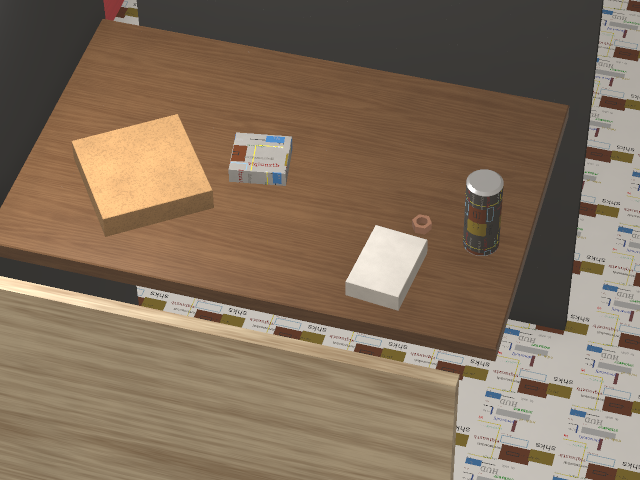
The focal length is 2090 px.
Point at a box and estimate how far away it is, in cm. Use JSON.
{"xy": [260, 159], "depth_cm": 314.6}
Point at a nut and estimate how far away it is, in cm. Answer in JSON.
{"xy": [421, 220], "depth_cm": 308.5}
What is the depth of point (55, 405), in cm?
273.4
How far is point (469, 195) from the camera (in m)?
2.96
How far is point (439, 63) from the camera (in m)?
3.54
